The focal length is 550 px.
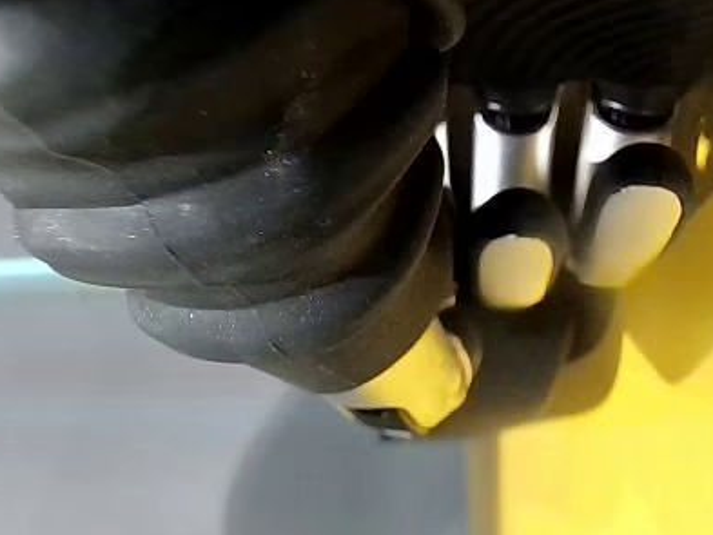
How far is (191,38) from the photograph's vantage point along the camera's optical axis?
52mm

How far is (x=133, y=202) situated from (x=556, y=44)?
6.9 cm

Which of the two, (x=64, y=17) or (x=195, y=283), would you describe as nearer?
(x=64, y=17)

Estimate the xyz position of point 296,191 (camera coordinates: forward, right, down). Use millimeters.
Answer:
(63, -6, -8)

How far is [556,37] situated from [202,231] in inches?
2.48

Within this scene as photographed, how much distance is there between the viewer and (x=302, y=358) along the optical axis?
0.075 meters

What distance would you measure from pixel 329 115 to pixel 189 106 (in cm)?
1.5

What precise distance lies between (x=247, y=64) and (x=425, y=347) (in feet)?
0.198

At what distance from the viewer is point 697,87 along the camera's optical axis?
0.327 feet

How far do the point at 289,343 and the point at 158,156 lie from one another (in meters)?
0.028

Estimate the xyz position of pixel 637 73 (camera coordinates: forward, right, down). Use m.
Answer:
(0.096, 0.051, -0.035)

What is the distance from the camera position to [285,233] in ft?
0.213

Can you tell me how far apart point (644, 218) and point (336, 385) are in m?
0.069

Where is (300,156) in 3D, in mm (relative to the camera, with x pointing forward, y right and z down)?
(63, -6, -12)

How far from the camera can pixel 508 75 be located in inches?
3.83

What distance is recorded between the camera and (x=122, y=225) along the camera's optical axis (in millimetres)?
65

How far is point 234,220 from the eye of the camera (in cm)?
6.3

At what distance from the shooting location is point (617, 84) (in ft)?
0.322

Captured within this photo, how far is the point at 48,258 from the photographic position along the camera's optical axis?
0.233ft
